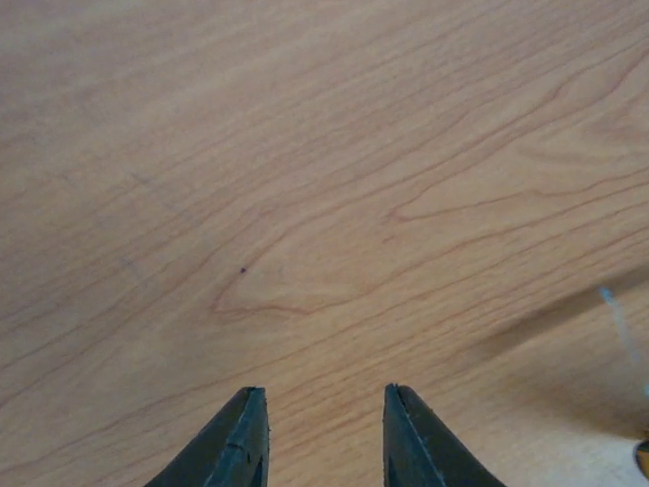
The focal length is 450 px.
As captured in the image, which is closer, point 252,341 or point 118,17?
point 252,341

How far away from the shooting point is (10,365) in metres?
0.143

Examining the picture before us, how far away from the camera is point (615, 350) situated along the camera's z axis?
14.3cm

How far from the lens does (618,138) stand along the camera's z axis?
0.160 metres

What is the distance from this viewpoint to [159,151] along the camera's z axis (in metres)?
0.161

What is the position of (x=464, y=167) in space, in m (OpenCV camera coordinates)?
(0.050, -0.027, 0.158)

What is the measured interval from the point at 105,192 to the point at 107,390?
6.8 centimetres

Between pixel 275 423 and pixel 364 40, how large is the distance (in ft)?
0.462

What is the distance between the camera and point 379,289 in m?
0.149

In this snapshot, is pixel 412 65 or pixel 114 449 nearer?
pixel 114 449

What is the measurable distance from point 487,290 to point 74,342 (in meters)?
0.138

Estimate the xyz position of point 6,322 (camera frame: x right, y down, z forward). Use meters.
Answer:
(-0.107, 0.026, 0.147)

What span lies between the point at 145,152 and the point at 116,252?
3.8 cm

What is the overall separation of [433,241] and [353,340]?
4.3 cm

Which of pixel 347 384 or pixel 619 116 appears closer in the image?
pixel 347 384

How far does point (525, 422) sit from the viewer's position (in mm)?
138

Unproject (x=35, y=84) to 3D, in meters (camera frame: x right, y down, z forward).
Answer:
(-0.109, -0.060, 0.167)

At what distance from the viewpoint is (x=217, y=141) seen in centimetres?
16.2

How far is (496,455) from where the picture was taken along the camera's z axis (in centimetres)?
13.6

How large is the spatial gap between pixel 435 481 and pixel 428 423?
1.4 centimetres

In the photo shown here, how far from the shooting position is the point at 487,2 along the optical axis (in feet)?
0.571
